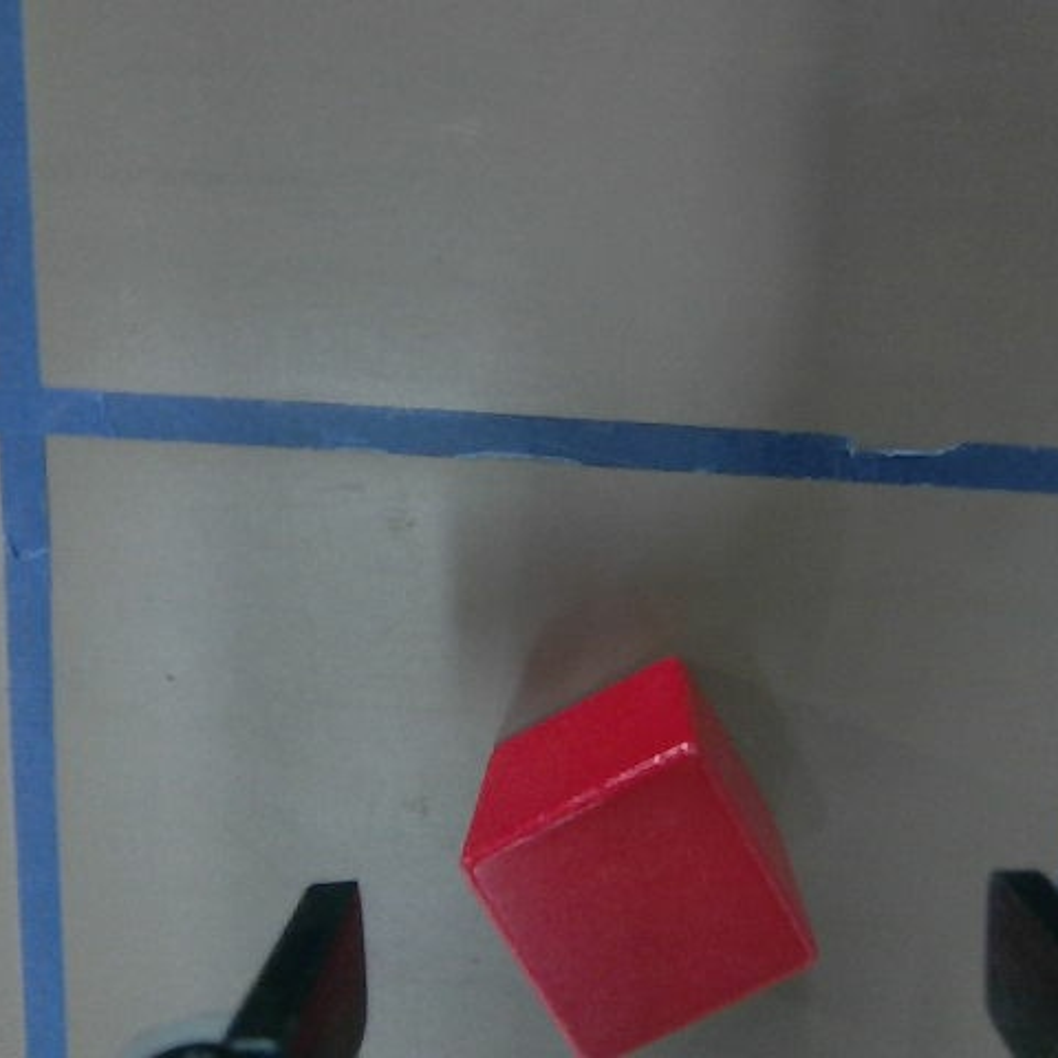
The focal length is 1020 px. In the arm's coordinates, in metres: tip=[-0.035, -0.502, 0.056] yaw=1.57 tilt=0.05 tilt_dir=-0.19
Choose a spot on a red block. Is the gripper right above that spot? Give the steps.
Red block: pixel (622, 860)
Going straight down, the gripper lands at: (660, 843)
Offset right in the image ~ -0.006 m
Offset up in the image ~ -0.003 m
Image right, in the arm's axes = (cos(yaw), sin(yaw)) = (cos(1.57), sin(1.57)) = (0.001, 1.000)
Image up, in the arm's axes = (-sin(yaw), cos(yaw)) = (-1.000, 0.001)
Move = offset right * image right + offset up * image up = -0.006 * (0.001, 1.000) + (-0.003) * (-1.000, 0.001) = (0.003, -0.006) m
Goal = tip + move = (-0.035, -0.502) + (0.003, -0.006) = (-0.032, -0.508) m
Distance to move = sqrt(0.003**2 + (-0.006)**2) = 0.007 m
Lined up (within 0.02 m)? 0.007 < 0.02, so yes
